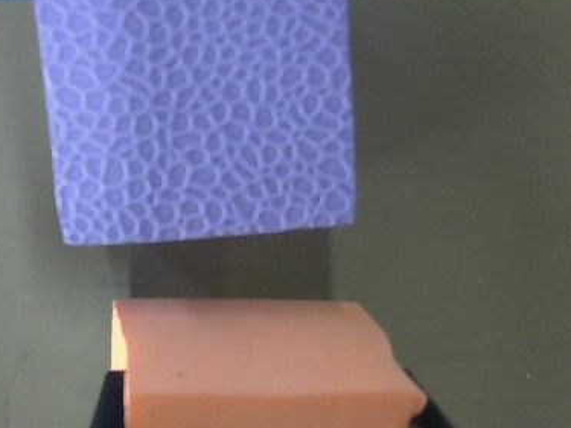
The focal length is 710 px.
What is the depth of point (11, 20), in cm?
19.1
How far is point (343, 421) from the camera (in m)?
0.134
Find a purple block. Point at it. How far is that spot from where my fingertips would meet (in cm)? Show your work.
Where the fingertips would meet: pixel (261, 405), depth: about 15.9 cm
Purple block: pixel (195, 51), depth: about 13.3 cm
Ahead = object depth - fingertip depth = 13.3 - 15.9 = -2.6 cm
Right of the fingertips: about -1.4 cm
Down from the fingertips: about -7.2 cm
Straight-line distance = sqrt(ahead^2 + right^2 + down^2) = sqrt((-2.6)^2 + (-1.4)^2 + (-7.2)^2) = 7.8 cm
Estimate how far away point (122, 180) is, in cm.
13.7
